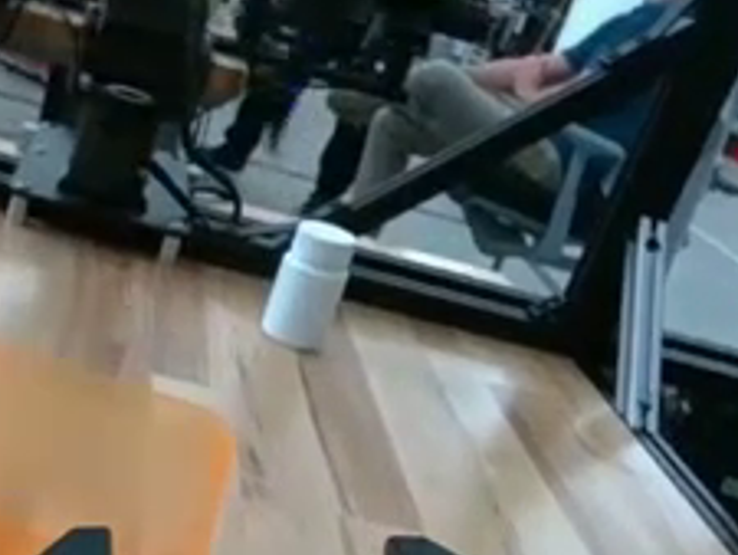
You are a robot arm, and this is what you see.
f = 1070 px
The distance separating pixel (667, 205) and the table at (372, 513) is roughly 407 millimeters.
The camera depth at the table at (372, 513) is 501 millimeters.
Going straight from pixel (155, 418) to pixel (500, 454) covers 291 millimeters.
Comparing pixel (424, 418) and pixel (690, 382), the more distant object is pixel (690, 382).
Along the camera's viewing axis, pixel (414, 444) is 592 millimeters out.
Taking depth into account, pixel (690, 382) and pixel (424, 418) are 294 millimeters apart.
